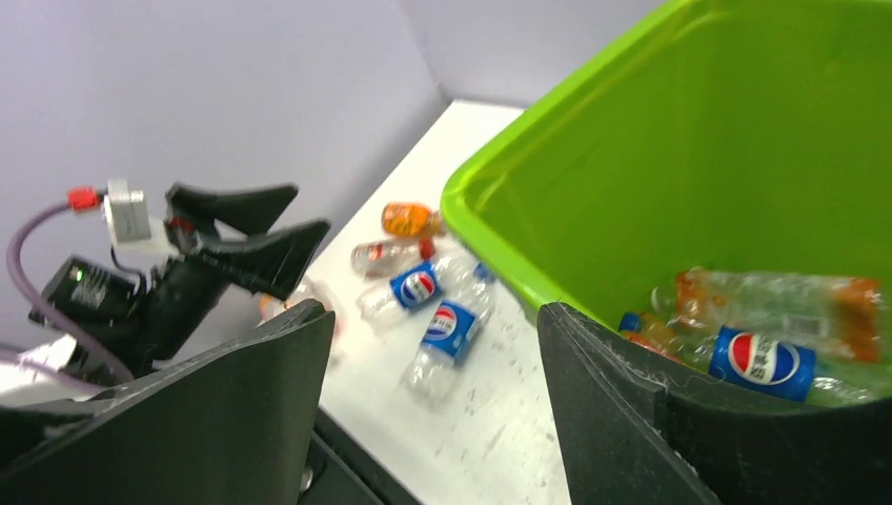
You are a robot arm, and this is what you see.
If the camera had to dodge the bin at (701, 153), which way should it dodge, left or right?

left

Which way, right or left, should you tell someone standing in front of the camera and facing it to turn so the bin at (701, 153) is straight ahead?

left

